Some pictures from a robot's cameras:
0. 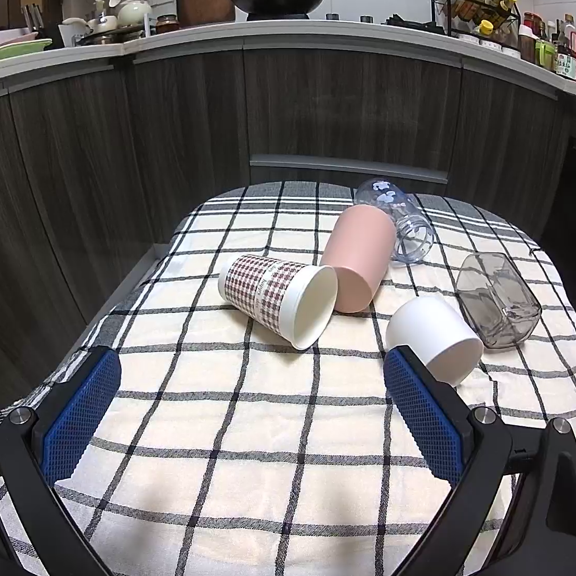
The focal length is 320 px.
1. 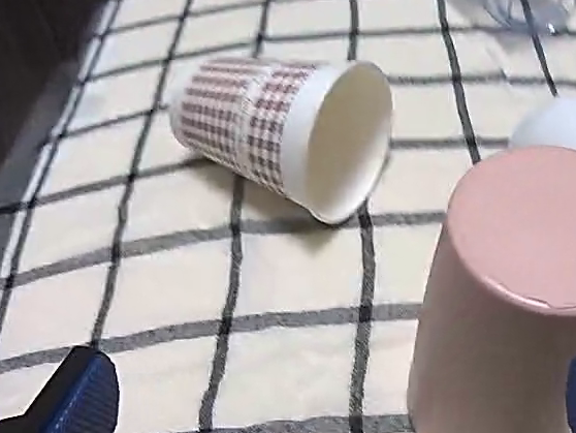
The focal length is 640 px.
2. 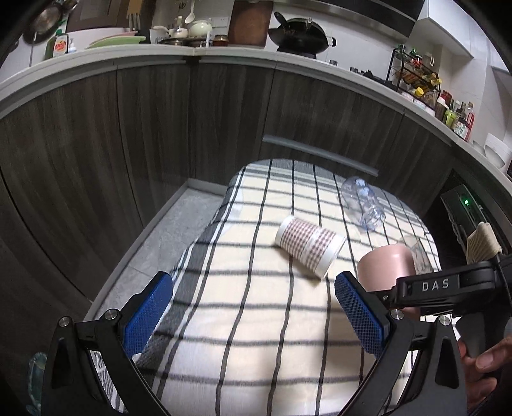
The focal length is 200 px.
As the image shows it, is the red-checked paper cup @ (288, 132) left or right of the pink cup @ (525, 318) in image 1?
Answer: left
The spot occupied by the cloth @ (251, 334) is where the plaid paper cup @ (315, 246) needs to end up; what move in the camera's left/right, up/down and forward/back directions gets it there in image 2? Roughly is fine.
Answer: left: 9 centimeters, down: 10 centimeters, back: 5 centimeters
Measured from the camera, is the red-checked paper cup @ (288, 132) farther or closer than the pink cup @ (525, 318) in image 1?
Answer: farther
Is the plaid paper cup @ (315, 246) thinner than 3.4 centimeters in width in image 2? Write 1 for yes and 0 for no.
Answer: 0
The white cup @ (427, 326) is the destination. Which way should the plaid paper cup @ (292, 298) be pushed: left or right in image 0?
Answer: right
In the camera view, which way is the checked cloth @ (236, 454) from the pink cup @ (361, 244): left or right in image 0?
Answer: left
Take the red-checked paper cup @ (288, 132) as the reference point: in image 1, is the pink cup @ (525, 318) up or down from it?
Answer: down
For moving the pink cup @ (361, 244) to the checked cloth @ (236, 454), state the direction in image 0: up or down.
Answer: down
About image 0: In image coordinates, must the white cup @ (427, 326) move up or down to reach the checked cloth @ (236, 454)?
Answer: down
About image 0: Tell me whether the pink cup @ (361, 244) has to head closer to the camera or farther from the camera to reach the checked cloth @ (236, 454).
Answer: closer
